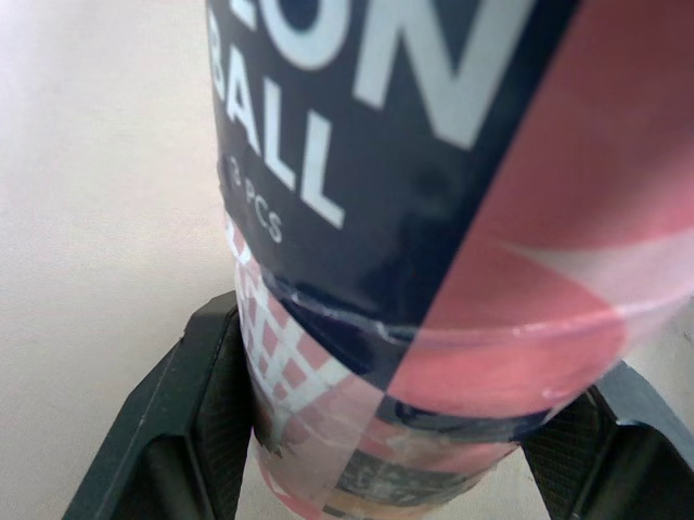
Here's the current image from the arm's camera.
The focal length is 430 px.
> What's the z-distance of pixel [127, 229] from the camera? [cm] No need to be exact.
about 12 cm
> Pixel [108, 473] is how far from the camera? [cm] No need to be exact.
about 5 cm
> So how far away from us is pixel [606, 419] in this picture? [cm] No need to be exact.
about 6 cm
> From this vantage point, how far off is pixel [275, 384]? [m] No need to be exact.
about 0.06 m
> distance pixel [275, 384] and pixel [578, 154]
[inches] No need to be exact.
about 2 in
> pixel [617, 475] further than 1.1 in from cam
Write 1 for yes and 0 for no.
1
